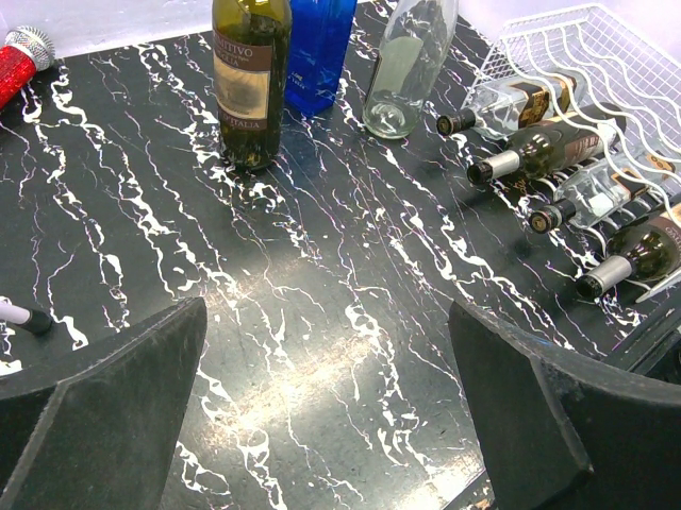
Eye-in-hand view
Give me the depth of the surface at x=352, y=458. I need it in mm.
Roughly 372 mm
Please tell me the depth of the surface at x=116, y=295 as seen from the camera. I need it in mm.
Roughly 408 mm
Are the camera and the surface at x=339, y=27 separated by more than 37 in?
Nope
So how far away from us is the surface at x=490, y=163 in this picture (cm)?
Roughly 51.6 cm
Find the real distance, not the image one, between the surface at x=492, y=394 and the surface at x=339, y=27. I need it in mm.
Roughly 501 mm
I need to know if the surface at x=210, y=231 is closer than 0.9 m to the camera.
Yep
